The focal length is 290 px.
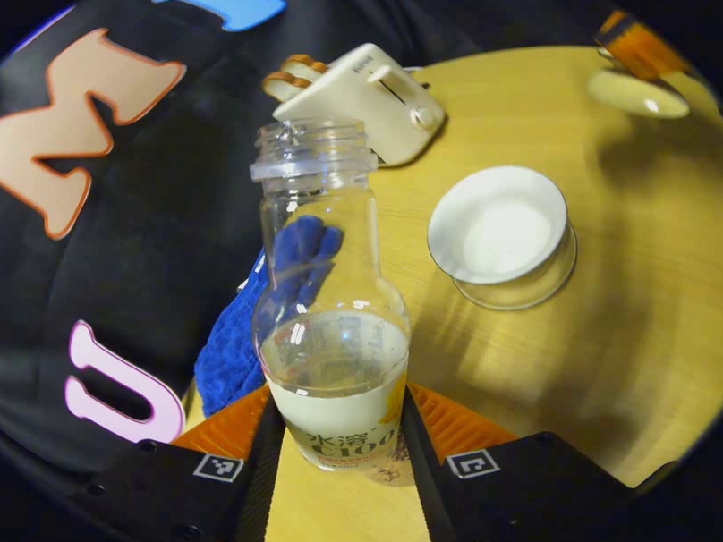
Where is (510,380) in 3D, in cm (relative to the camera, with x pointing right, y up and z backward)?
(9.3, -7.6, -14.8)

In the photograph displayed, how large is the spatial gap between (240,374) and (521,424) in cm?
29.3

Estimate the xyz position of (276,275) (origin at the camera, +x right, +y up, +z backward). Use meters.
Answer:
(-0.028, -0.002, -0.091)

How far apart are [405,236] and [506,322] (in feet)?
0.457

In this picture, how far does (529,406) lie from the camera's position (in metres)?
0.132

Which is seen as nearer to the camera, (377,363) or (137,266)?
(377,363)

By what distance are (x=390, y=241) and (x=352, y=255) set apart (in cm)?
19.8

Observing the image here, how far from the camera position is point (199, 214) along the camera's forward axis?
0.404 meters

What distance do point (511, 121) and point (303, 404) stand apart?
0.398 m

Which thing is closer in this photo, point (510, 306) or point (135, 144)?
point (510, 306)

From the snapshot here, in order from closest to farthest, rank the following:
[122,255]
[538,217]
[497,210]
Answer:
[538,217] < [497,210] < [122,255]

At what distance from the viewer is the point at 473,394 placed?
157 millimetres

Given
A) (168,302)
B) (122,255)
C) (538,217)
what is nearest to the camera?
(538,217)

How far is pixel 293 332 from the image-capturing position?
90 mm

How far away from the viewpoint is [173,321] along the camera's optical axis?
1.389 feet

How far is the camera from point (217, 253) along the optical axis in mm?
446

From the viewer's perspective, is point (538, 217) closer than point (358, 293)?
No

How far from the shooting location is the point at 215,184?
40.4 centimetres

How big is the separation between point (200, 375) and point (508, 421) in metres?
0.375

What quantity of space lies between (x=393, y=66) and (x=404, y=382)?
0.341m

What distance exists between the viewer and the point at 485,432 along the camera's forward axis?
3.36 inches

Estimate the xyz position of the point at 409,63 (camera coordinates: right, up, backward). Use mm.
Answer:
(135, 596, -540)

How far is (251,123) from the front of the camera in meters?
0.393
